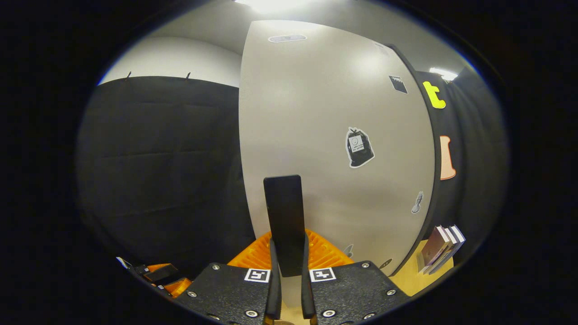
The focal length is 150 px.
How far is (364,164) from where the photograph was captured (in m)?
0.160

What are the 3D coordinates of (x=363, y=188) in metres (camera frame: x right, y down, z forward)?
(0.092, 0.031, 0.161)

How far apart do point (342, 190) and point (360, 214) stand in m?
0.045

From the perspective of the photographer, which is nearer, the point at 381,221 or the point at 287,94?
the point at 381,221

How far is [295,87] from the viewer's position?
0.202 meters

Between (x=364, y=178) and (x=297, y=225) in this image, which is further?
(x=364, y=178)

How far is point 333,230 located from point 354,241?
3.8 cm

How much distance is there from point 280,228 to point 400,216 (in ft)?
0.510

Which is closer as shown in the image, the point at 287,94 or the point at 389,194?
the point at 389,194

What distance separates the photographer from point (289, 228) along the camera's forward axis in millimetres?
119

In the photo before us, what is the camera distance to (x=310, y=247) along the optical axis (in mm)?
103

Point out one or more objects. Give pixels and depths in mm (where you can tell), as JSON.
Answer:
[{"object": "worktop", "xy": [413, 280]}, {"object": "books", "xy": [443, 248]}, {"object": "handle", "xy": [284, 221], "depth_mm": 120}, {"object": "door", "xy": [334, 136]}]

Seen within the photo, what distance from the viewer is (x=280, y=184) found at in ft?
0.399

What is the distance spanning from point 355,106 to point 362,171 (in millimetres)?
95

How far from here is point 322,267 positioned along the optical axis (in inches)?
2.67

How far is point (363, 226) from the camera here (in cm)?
16.0

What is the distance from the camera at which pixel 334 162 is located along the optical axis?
17.6 cm

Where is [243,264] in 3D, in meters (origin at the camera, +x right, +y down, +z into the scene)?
(-0.031, 0.075, 0.071)
